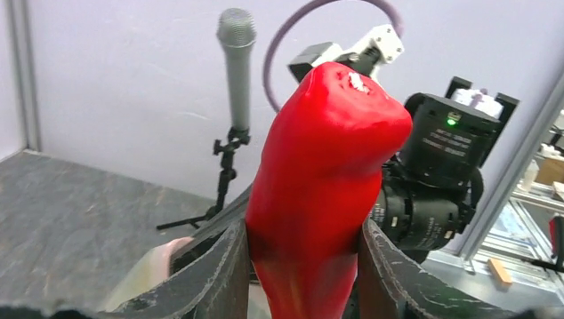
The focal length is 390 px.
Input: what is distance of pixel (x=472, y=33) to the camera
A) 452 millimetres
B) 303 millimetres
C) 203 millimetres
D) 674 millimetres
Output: D)
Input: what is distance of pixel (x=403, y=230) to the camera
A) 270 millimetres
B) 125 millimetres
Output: A)
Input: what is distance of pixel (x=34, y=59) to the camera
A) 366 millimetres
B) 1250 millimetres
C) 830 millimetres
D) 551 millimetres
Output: C)
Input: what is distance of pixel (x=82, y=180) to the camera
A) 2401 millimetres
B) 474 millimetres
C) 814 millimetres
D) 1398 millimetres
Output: C)
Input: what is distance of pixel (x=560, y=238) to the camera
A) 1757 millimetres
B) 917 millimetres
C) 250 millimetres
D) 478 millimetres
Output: B)
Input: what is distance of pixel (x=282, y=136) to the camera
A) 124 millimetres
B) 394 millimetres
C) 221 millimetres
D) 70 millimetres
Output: A)
